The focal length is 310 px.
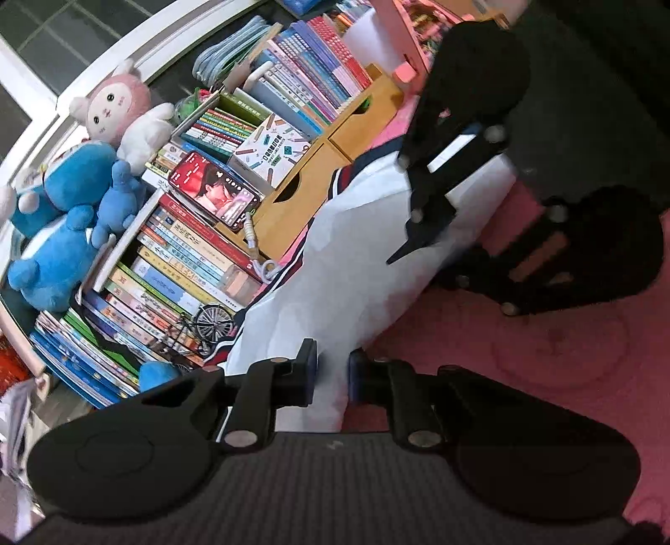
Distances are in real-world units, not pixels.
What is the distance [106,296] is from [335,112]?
21.29 inches

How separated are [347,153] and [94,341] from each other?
1.797 ft

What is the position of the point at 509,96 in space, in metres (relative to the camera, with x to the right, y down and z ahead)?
(0.064, -0.064, 0.088)

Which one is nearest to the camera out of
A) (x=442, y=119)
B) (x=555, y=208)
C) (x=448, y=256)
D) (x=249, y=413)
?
(x=249, y=413)

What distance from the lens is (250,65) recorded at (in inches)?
19.91

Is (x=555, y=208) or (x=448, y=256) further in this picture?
(x=448, y=256)

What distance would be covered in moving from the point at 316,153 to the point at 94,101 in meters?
0.472

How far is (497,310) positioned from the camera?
0.154 m

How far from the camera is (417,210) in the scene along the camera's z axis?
144 millimetres

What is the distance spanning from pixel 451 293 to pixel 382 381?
104mm

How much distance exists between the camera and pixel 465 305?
0.561 ft

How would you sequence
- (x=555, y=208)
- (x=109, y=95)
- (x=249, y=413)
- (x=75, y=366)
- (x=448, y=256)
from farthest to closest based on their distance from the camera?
(x=109, y=95) > (x=75, y=366) > (x=448, y=256) > (x=555, y=208) > (x=249, y=413)

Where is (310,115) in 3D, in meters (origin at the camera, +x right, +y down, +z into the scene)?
(-0.046, -0.297, 0.543)

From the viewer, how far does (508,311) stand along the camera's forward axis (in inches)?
5.03

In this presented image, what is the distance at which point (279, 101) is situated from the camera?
20.62 inches

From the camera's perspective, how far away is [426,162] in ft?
0.435

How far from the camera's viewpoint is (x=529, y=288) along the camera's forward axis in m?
0.113

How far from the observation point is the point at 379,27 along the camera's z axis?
50.1cm

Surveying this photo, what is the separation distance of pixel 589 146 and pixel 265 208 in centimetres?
47.3

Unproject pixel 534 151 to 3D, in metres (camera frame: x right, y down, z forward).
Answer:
(0.073, -0.044, 0.091)

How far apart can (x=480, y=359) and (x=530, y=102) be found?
0.404 feet

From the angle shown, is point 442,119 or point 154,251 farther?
point 154,251

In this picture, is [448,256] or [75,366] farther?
[75,366]
